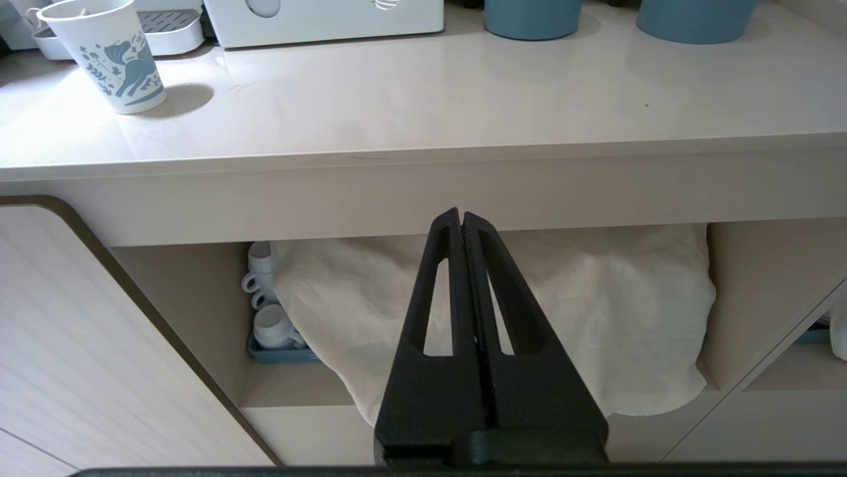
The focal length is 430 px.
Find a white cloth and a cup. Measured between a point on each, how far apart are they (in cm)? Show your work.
White cloth: at (619, 282), depth: about 64.4 cm
Cup: at (274, 332), depth: about 73.4 cm
Difference in the image plane: about 55.4 cm
Depth difference = 73.4 - 64.4 = 9.0 cm
Distance = sqrt(difference in the image plane^2 + depth difference^2) = sqrt(55.4^2 + 9.0^2) = 56.1 cm
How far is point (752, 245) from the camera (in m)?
0.617
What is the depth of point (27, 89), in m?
0.476
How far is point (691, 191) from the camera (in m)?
0.393
